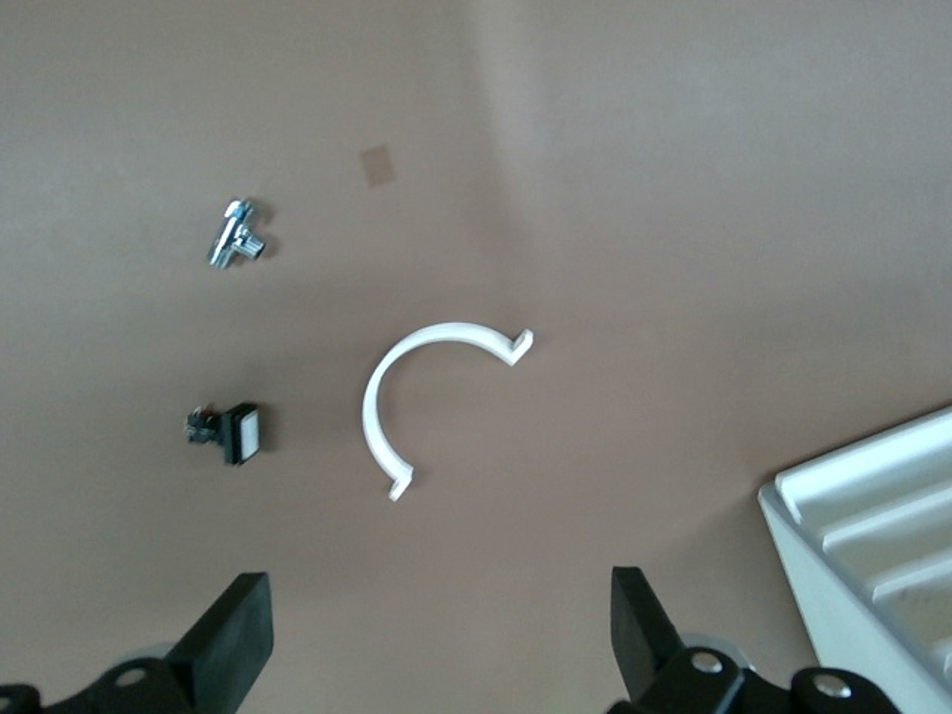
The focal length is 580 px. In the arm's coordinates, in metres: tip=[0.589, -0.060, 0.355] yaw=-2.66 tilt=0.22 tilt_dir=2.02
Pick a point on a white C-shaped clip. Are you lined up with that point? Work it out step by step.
White C-shaped clip: at (478, 335)
Spot straight below the gripper: (470, 309)
Offset right in the image ≈ 0.006 m
Offset up in the image ≈ -0.020 m
Image right, in the arm's axes = (cos(yaw), sin(yaw)) = (cos(-2.66), sin(-2.66)) = (-0.886, -0.463)
Image up, in the arm's axes = (-sin(yaw), cos(yaw)) = (0.463, -0.886)
Move = offset right × image right + offset up × image up = 0.006 × (-0.886, -0.463) + (-0.020) × (0.463, -0.886) = (-0.015, 0.015) m
Goal = tip + move = (0.589, -0.060) + (-0.015, 0.015) = (0.574, -0.045) m
Distance to move = √((-0.015)² + 0.015²) = 0.021 m
Lined up (within 0.02 m)? 0.021 ≥ 0.02, so no
